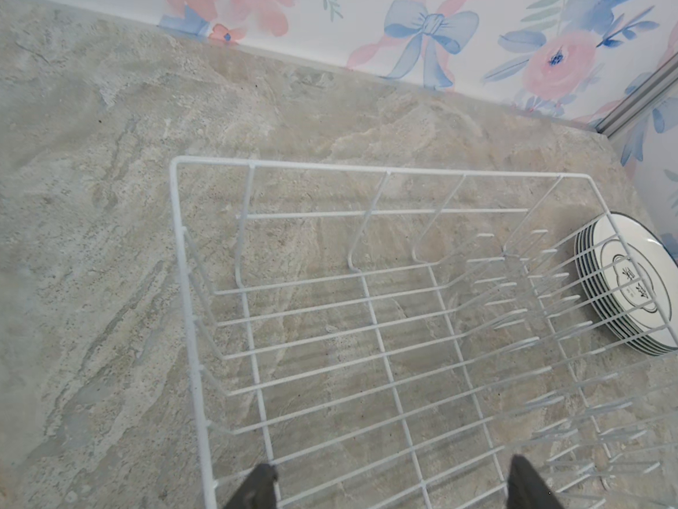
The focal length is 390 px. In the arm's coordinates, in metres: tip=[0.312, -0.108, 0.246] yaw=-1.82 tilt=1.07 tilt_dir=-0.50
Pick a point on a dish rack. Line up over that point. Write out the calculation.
Dish rack: pixel (399, 342)
Spot straight below the gripper: (246, 506)
Error right in the image ≈ 0.125 m
Error up in the image ≈ 0.130 m
Image right, in the arm's axes = (cos(yaw), sin(yaw)) = (cos(-1.82), sin(-1.82)) = (-0.247, -0.969)
Image up, in the arm's axes = (-sin(yaw), cos(yaw)) = (0.969, -0.247)
Move = error right * image right + error up * image up = 0.125 * (-0.247, -0.969) + 0.130 * (0.969, -0.247) = (0.095, -0.153) m
Goal = tip + move = (0.312, -0.108) + (0.095, -0.153) = (0.407, -0.261) m
Distance to move = sqrt(0.095^2 + (-0.153)^2) = 0.180 m
Lined up before moving (within 0.02 m)? 0.180 >= 0.02, so no
